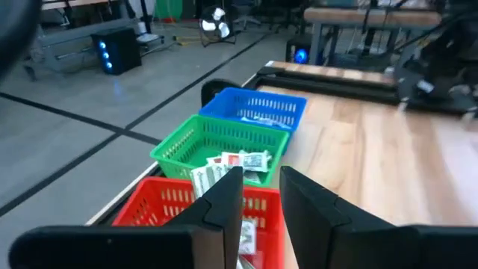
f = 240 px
TCP approach offset of the blue bin at (257, 108): 0.346 meters
the green bin at (216, 142) left/right of gripper: left
forward gap from the jaw tips along the gripper's axis to the green bin at (216, 142): 0.260 meters
